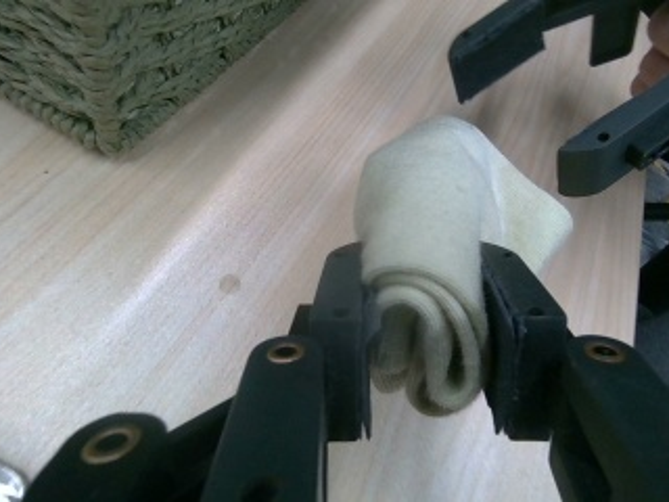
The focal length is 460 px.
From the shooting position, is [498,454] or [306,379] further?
[498,454]

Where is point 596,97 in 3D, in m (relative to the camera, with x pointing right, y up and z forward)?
(0.161, 0.095, 0.263)

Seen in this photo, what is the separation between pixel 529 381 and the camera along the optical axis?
0.07 metres

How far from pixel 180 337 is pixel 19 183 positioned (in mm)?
64

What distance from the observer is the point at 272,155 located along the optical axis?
16.7 cm

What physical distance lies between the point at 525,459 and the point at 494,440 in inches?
0.50

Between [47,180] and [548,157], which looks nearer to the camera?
[47,180]

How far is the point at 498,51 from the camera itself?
16.0 centimetres

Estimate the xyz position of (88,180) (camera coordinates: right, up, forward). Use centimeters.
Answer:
(-7.3, 2.1, 14.3)

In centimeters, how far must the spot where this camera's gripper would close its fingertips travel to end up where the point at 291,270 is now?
5.0

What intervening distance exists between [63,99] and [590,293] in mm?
201

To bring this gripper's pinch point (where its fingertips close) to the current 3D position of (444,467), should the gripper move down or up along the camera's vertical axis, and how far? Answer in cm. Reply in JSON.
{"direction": "down", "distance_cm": 5.8}

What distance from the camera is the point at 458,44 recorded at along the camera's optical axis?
156 millimetres

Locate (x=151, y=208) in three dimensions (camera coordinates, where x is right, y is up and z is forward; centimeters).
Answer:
(-5.6, 1.3, 14.5)

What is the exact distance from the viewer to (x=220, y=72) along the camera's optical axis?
0.571 feet

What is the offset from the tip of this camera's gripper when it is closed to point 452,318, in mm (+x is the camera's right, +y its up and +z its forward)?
(-1, -4, -38)

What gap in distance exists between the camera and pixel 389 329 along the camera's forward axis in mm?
81

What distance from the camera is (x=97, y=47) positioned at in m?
0.11

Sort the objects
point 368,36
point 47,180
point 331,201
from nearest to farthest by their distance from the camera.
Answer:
point 47,180
point 331,201
point 368,36

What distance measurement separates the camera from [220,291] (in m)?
0.14

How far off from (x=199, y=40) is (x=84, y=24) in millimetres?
48

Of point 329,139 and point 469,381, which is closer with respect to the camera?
point 469,381

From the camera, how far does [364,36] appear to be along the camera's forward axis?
0.22 metres

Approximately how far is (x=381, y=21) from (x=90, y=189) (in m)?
0.16

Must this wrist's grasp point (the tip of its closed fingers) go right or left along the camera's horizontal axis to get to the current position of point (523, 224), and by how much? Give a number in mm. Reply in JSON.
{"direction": "right", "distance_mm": 26}

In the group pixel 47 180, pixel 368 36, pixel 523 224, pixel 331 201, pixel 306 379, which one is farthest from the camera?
pixel 368 36
